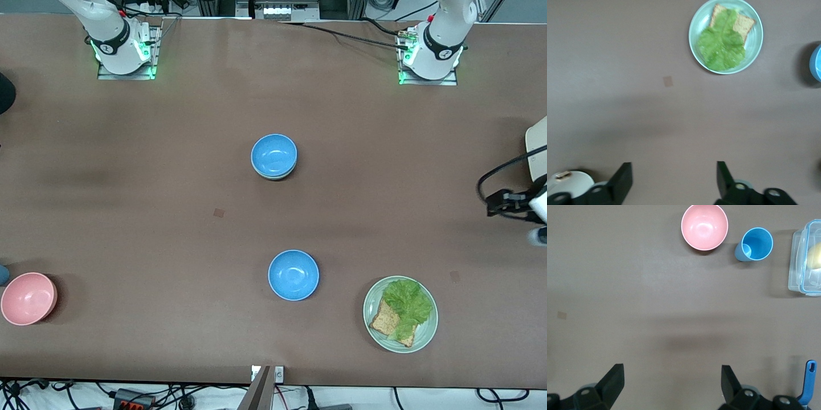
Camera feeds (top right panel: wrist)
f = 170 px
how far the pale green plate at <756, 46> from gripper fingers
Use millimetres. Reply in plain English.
The gap from the gripper tips to the pale green plate at <756, 46> is around 421 millimetres.
